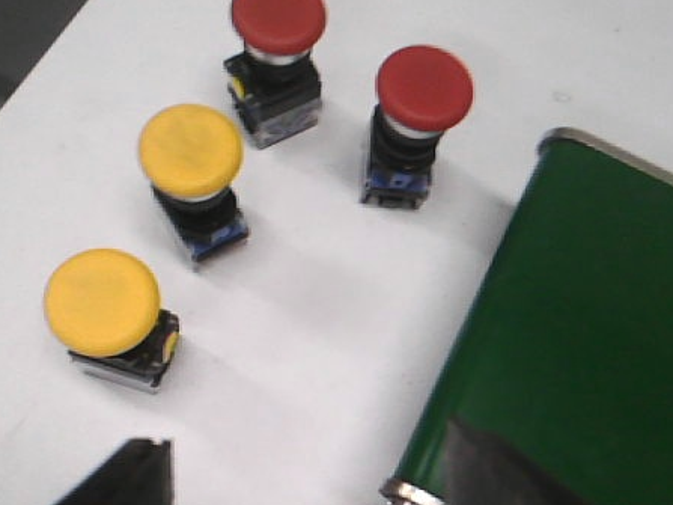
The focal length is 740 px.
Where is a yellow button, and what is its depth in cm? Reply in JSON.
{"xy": [103, 300], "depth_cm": 24.9}
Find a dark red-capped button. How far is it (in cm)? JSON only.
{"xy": [423, 85], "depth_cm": 28.6}
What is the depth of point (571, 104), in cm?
37.7
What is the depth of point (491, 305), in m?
0.27
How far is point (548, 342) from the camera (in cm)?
26.4
